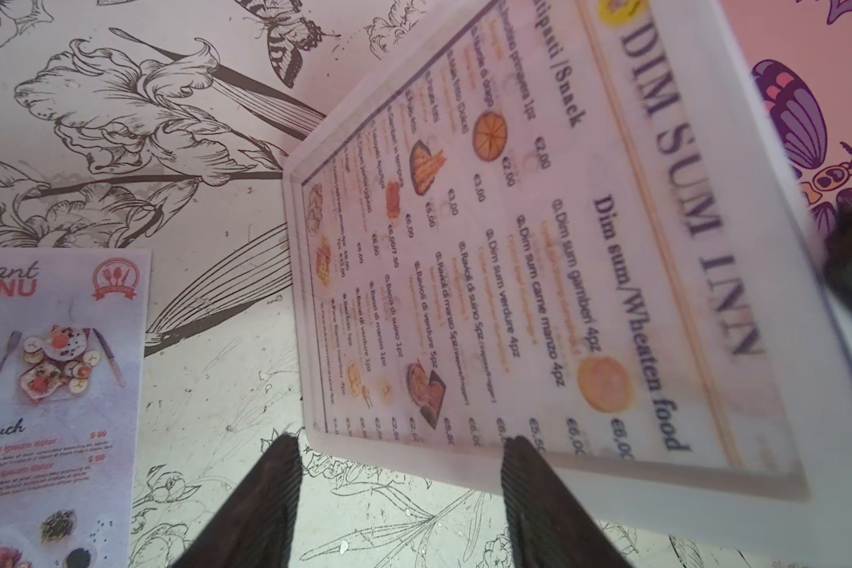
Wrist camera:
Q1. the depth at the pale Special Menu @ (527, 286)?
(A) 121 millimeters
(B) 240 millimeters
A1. A

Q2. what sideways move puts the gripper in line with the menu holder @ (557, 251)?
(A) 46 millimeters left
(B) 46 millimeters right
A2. B

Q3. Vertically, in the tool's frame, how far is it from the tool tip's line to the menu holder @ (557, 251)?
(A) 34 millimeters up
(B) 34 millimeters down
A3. A

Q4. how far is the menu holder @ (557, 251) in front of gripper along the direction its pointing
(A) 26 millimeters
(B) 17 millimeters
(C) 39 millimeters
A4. C

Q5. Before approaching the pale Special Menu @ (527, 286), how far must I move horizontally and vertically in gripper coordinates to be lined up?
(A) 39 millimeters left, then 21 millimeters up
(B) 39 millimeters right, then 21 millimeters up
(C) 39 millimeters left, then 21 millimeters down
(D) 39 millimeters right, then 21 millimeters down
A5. B

